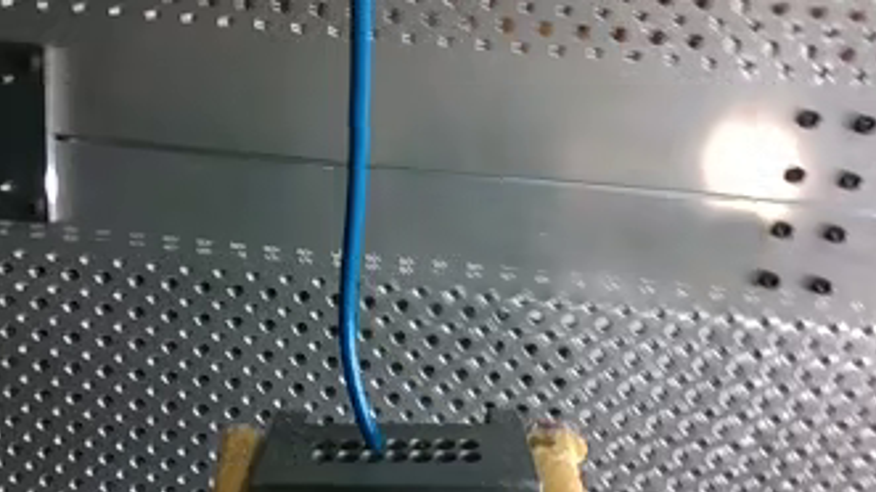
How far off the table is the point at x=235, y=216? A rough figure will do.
Its height is 0 mm.
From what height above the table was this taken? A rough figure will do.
The camera is at 457 mm.
